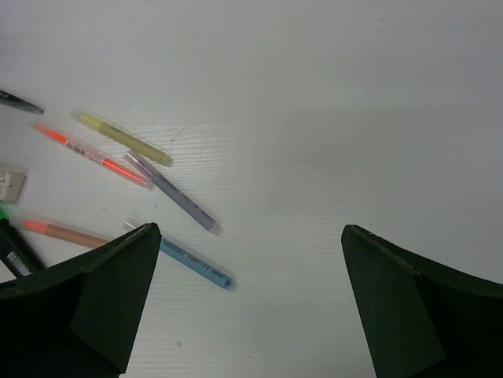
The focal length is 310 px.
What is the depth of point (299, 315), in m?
0.28
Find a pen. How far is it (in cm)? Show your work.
Pixel: (145, 168)
Edges: (127, 153), (218, 231)
Size in pixels = sqrt((218 - 127)^2 + (231 - 153)^2) = 120 px
Real size ≈ 12.2 cm
Distance from the camera = focal length * real size / size in pixels = 310 * 12.2 / 120 = 31.5 cm
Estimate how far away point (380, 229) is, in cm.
28.5
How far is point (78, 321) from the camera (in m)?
0.08
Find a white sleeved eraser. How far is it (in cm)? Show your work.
Pixel: (14, 180)
Edges: (12, 172), (12, 201)
Size in pixels = 201 - 172 = 29 px
Real size ≈ 3.0 cm
Distance from the camera = focal length * real size / size in pixels = 310 * 3.0 / 29 = 32.1 cm
